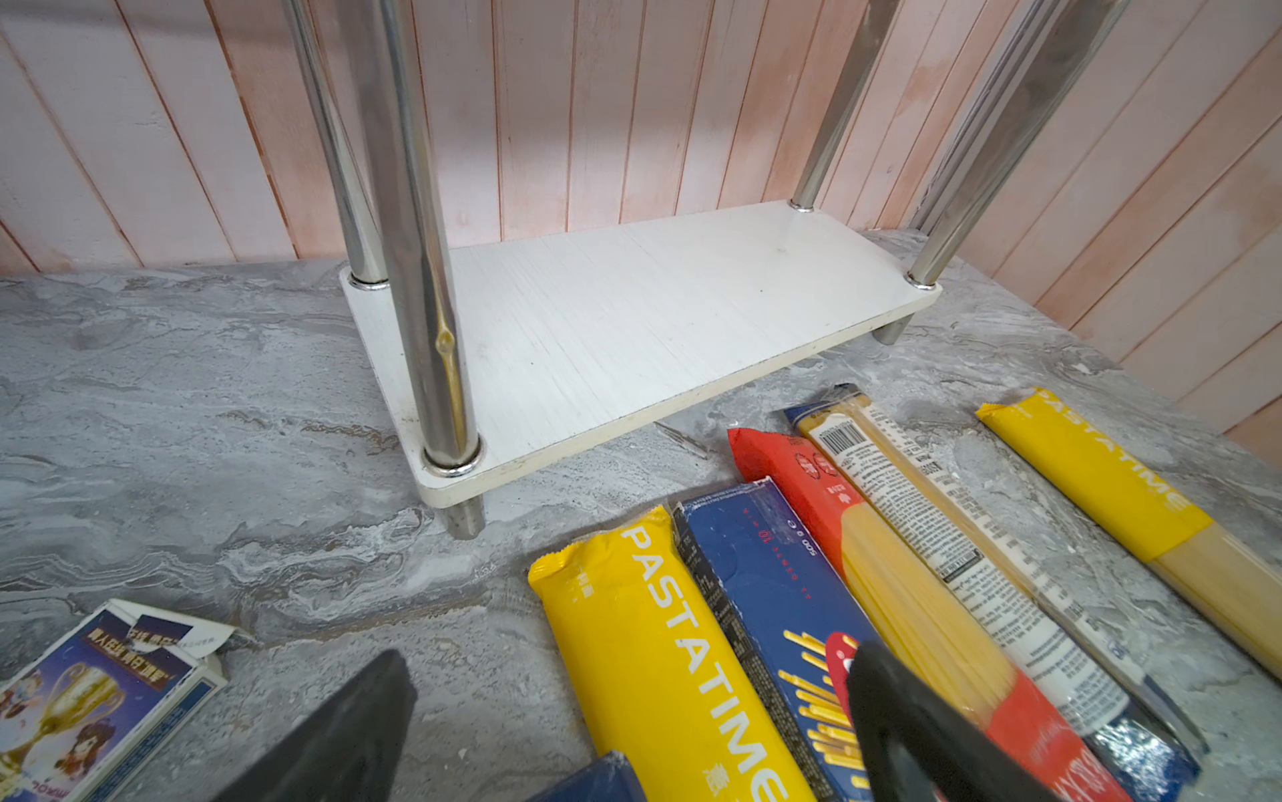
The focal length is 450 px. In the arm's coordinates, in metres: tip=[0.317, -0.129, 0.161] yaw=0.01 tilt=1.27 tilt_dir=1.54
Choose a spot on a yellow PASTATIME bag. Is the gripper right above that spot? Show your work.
Yellow PASTATIME bag: pixel (670, 703)
Where the gripper would land: (594, 757)
Gap right in the picture ≈ 0.036 m
Gap up in the picture ≈ 0.028 m
Picture right, in the arm's axes = (cos(yaw), sin(yaw)) = (cos(0.01), sin(0.01)) = (1.000, 0.010)
Picture up, in the arm's axes = (-sin(yaw), cos(yaw)) = (-0.010, 1.000)
Move = gap right · picture right + gap up · picture up = 0.036 · (1.000, 0.010) + 0.028 · (-0.010, 1.000) = (0.036, 0.028) m
Goal = tip + move = (0.317, -0.129) + (0.036, 0.028) = (0.353, -0.101) m
Distance to move = √(0.036² + 0.028²) = 0.046 m
Lined up (within 0.02 m)? 0.046 ≥ 0.02, so no
